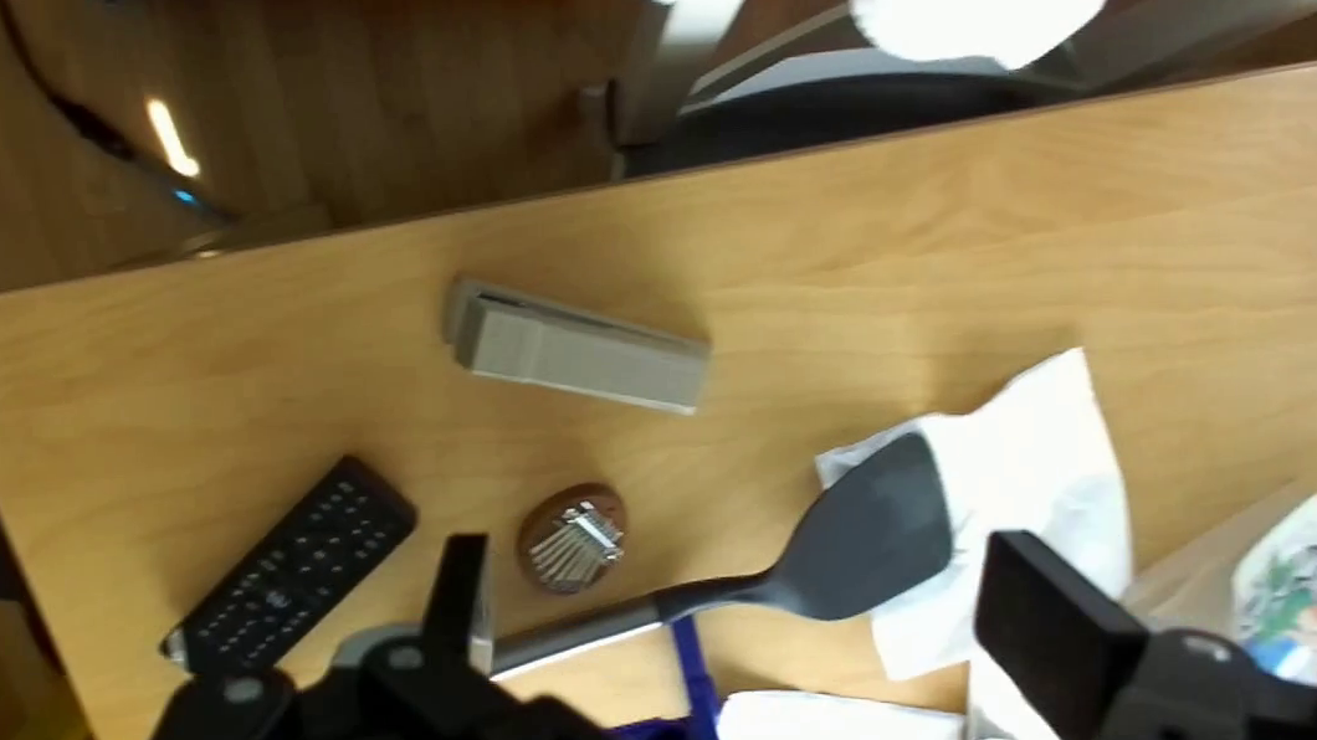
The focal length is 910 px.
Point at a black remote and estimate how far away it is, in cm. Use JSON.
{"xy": [348, 523], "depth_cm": 49.1}
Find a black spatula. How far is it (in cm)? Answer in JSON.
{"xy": [874, 535], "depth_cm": 52.2}
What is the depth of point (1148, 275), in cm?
49.8
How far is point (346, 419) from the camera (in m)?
0.498
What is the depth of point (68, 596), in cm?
52.7
